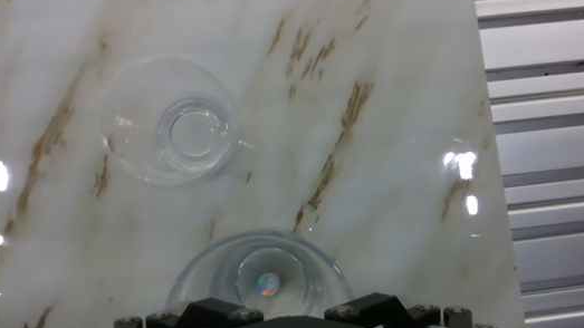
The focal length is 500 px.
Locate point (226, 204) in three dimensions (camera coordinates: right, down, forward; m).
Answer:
(-0.047, 0.029, 0.365)

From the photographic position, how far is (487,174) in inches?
14.49

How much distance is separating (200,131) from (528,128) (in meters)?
0.24

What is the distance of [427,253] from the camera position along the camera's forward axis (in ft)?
1.20

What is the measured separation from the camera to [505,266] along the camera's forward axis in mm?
366

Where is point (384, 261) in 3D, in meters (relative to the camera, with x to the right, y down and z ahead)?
(0.067, 0.071, 0.365)

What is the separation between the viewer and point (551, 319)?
368mm

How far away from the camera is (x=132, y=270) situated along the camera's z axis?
0.36 m

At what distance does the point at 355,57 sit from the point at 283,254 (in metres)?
0.15

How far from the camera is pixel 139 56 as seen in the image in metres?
0.37

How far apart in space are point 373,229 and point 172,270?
0.482 feet

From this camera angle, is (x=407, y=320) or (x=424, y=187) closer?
(x=407, y=320)

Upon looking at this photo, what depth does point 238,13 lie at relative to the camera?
0.37 m

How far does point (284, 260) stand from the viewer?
363mm

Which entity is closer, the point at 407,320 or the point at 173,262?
the point at 407,320

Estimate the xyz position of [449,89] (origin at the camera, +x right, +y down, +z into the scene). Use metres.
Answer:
(0.116, -0.055, 0.370)

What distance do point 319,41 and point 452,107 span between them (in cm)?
10.9

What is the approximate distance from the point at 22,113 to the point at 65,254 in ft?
0.34

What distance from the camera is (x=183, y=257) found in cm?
36.3

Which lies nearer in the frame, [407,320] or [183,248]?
[407,320]

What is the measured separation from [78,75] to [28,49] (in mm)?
40
